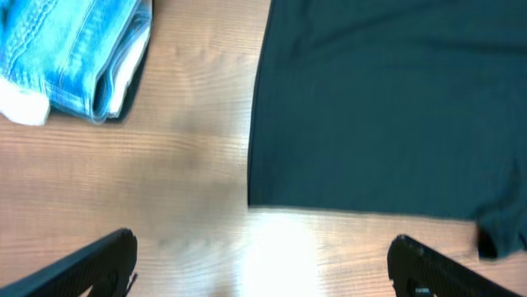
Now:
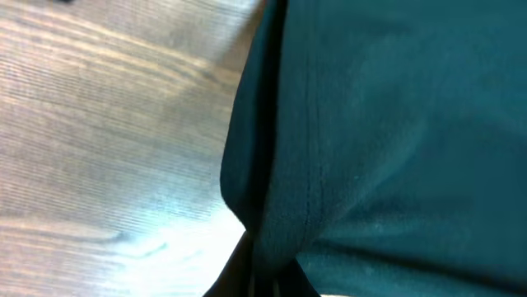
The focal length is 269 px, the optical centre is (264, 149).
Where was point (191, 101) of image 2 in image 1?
[185, 158]
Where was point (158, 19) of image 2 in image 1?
[161, 122]
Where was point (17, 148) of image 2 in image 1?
[101, 203]
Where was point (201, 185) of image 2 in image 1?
[199, 203]
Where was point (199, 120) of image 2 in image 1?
[191, 167]
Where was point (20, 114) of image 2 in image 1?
[101, 184]
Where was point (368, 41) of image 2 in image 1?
[268, 105]
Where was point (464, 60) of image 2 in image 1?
[323, 101]
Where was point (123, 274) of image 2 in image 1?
[165, 269]
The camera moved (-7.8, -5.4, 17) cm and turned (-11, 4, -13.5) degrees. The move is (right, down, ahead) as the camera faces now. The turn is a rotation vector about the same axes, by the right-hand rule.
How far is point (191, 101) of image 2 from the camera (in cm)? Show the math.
In image 1: (185, 158)
Lens distortion: small
Without the rotation = (185, 158) rotated by (11, -4, 13.5) degrees = (169, 84)
Parallax in x = 169 − 191 = -22 px
Pixels from centre = 169 − 264 = -95 px
Depth = (focal length × move right − pixels from centre × move ahead) / parallax = (269 × (-7.8) − (-95) × 17) / (-22) = (-2098.2 − (-1615)) / (-22) = -483.2 / (-22) = 22.0 cm
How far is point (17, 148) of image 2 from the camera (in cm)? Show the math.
In image 1: (101, 203)
Lens distortion: small
Without the rotation = (101, 203) rotated by (11, -4, 13.5) degrees = (73, 109)
Parallax in x = 73 − 17 = 56 px
Pixels from centre = 73 − 264 = -191 px
Depth = (focal length × move right − pixels from centre × move ahead) / parallax = (269 × (-7.8) − (-191) × 17) / 56 = (-2098.2 − (-3247)) / 56 = 1148.8 / 56 = 20.5 cm
